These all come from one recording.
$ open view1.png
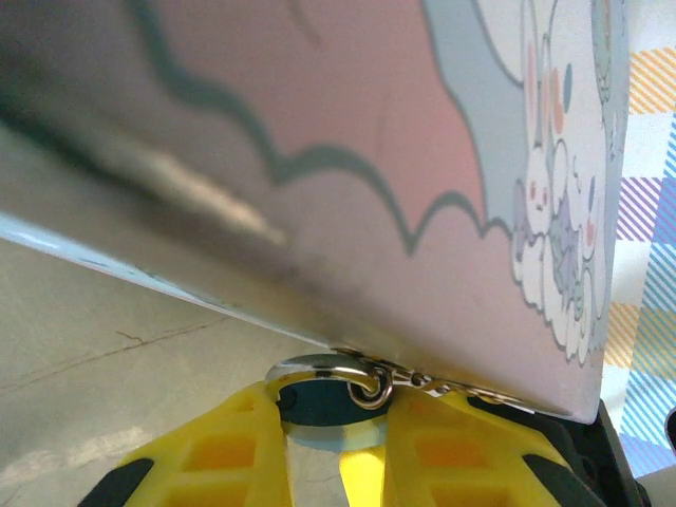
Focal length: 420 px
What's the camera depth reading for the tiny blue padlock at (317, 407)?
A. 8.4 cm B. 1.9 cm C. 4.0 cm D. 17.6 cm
A
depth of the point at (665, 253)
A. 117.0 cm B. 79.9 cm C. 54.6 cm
C
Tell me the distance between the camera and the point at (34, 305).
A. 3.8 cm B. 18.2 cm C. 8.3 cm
C
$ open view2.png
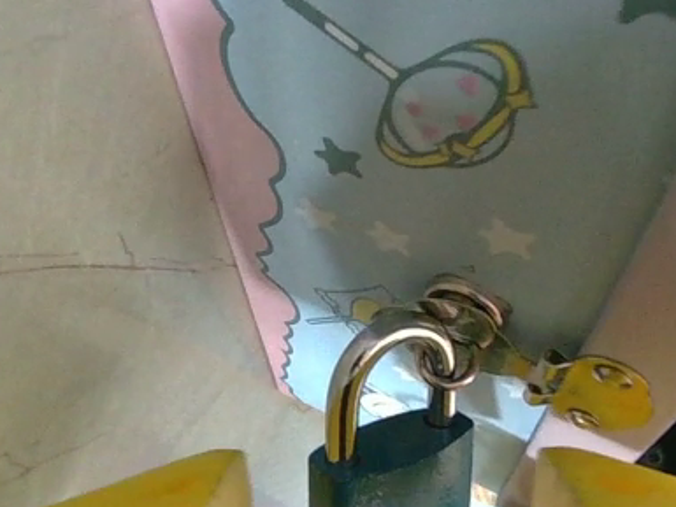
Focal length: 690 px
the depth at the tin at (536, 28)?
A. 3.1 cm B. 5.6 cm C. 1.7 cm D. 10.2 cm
B
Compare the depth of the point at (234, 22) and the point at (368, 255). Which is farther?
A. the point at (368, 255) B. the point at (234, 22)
A
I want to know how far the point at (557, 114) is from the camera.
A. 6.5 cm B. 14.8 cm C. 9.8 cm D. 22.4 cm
A
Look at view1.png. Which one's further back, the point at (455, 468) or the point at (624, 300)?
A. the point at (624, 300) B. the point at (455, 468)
A
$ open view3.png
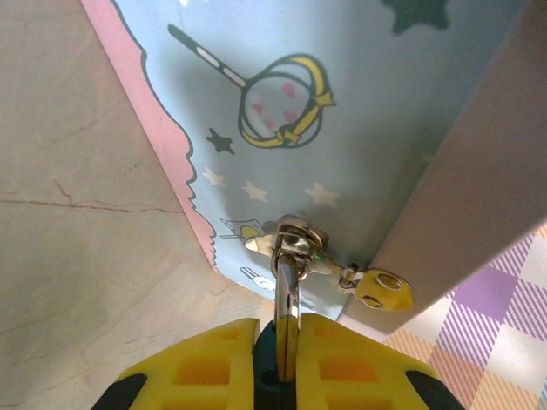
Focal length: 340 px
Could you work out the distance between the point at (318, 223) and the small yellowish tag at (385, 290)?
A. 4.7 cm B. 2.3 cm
B
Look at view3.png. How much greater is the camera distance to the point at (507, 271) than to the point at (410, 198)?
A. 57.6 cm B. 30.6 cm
A
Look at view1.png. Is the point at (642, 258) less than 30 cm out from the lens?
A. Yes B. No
B
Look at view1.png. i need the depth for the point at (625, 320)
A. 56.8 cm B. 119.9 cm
A
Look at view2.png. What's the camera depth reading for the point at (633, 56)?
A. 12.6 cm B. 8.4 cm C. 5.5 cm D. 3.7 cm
C
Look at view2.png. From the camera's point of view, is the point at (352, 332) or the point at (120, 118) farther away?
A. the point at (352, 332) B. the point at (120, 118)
A
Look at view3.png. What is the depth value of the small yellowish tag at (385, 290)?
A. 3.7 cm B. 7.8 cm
B
